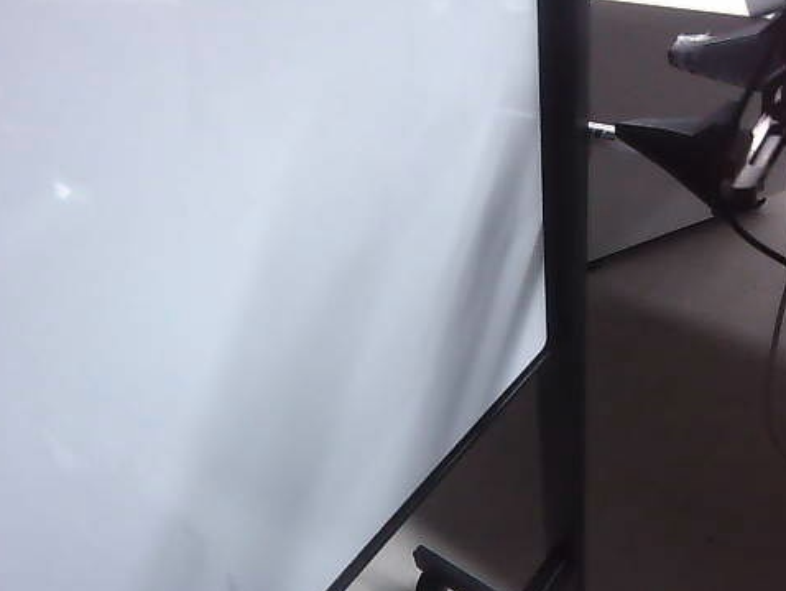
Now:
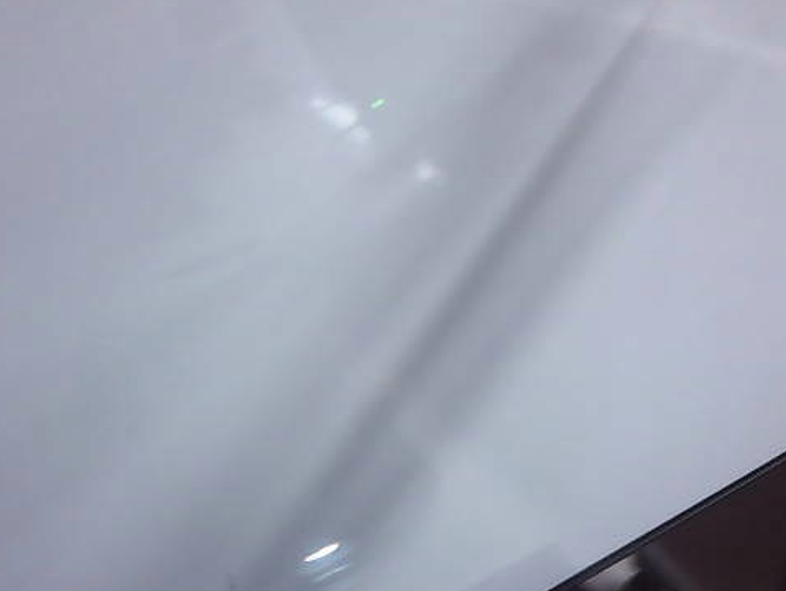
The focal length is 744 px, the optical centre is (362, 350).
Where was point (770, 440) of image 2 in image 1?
[465, 398]
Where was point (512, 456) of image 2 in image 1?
[98, 523]
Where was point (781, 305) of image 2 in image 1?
[415, 237]
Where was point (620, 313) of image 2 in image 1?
[185, 281]
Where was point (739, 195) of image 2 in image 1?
[295, 94]
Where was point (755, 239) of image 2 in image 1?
[345, 155]
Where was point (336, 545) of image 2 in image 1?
out of view
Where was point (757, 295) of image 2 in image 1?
[378, 229]
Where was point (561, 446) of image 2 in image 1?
[179, 485]
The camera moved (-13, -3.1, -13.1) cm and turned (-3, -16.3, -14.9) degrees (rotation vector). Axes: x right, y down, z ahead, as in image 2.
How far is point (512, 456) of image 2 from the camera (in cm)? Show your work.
In image 1: (98, 523)
Lens distortion: small
Corrected for the turn = (98, 523) rotated by (3, 16.3, 14.9) degrees = (291, 431)
Disparity in x = 291 - 512 = -221 px
Pixels from centre = 291 - 362 = -71 px
Depth = (focal length × move right - pixels from centre × move ahead) / disparity = (744 × (-13) - (-71) × (-13.1)) / (-221) = (-9672 - 930.1) / (-221) = -10602.1 / (-221) = 48.0 cm
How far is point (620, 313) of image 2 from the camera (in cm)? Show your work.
In image 1: (185, 281)
Lens distortion: small
Corrected for the turn = (185, 281) rotated by (3, 16.3, 14.9) degrees = (425, 228)
Disparity in x = 425 - 620 = -195 px
Pixels from centre = 425 - 362 = 63 px
Depth = (focal length × move right - pixels from centre × move ahead) / disparity = (744 × (-13) - 63 × (-13.1)) / (-195) = (-9672 - (-825.3)) / (-195) = -8846.7 / (-195) = 45.4 cm
